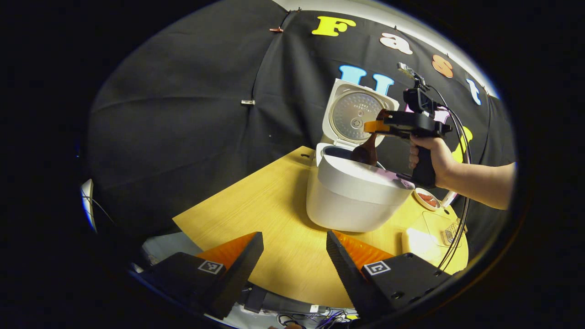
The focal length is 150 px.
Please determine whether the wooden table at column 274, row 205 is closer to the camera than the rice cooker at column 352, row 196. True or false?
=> false
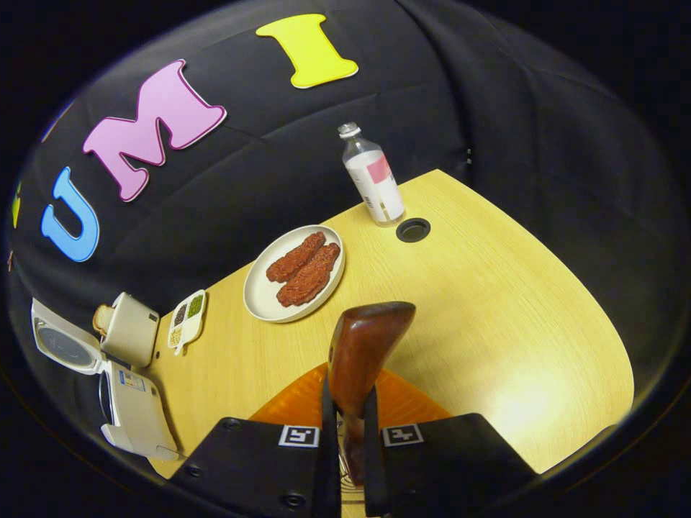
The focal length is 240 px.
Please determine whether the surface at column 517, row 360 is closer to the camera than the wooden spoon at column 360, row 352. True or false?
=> false
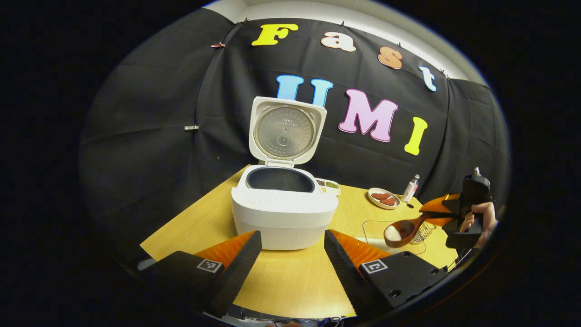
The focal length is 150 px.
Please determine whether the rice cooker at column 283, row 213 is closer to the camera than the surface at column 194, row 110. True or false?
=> true
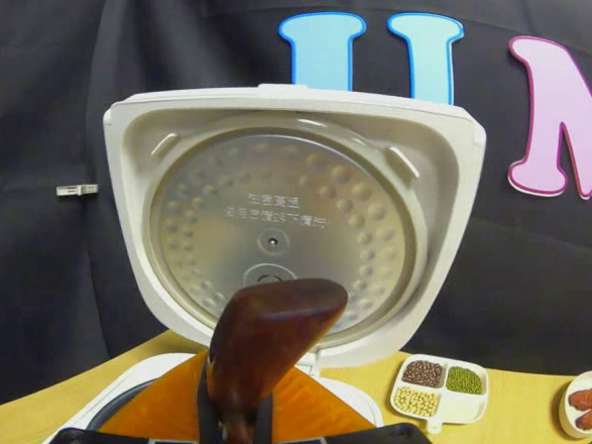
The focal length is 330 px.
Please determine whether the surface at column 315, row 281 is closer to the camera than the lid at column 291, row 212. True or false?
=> true
